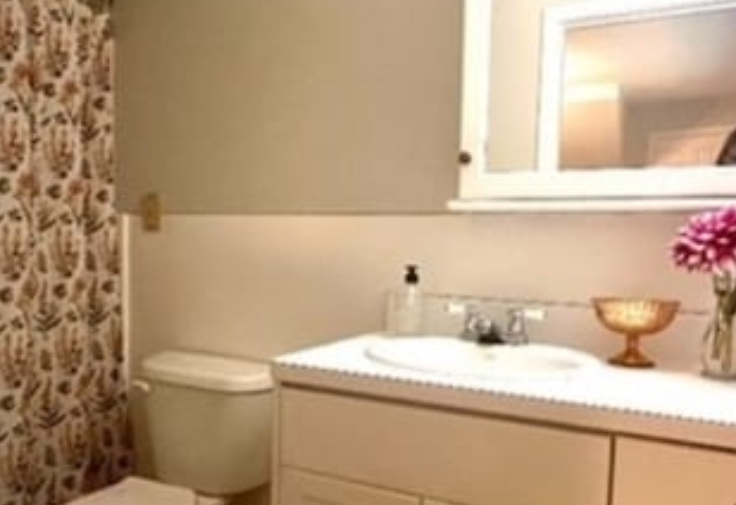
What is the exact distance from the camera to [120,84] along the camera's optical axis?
212 cm

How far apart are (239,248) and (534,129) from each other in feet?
2.93

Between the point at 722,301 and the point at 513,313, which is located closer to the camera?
the point at 722,301

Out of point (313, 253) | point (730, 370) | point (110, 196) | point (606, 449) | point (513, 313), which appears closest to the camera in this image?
point (606, 449)

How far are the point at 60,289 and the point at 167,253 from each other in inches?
12.9

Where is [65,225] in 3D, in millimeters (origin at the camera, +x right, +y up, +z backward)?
(-908, 81, -1969)

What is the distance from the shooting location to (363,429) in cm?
119

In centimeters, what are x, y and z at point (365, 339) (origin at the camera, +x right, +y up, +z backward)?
(-1, -20, -157)

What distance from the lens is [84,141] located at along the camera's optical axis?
2038 millimetres

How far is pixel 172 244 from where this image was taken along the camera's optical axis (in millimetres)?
2055

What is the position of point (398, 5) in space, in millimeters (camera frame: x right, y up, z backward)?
(72, 603, -1660)

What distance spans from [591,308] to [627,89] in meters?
0.46

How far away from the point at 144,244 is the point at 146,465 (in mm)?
715

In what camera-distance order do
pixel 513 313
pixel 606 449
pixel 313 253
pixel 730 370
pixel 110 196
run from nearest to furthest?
pixel 606 449 < pixel 730 370 < pixel 513 313 < pixel 313 253 < pixel 110 196

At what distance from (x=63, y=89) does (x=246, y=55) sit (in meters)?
0.57

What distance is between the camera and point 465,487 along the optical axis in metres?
1.10

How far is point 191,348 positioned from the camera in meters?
2.02

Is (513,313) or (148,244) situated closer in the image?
(513,313)

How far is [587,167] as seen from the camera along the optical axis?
1.44 m

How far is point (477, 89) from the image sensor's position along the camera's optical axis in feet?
5.04

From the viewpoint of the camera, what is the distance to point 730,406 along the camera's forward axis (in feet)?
3.26

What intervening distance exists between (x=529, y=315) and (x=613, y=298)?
0.19 metres

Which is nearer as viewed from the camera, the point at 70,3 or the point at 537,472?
the point at 537,472
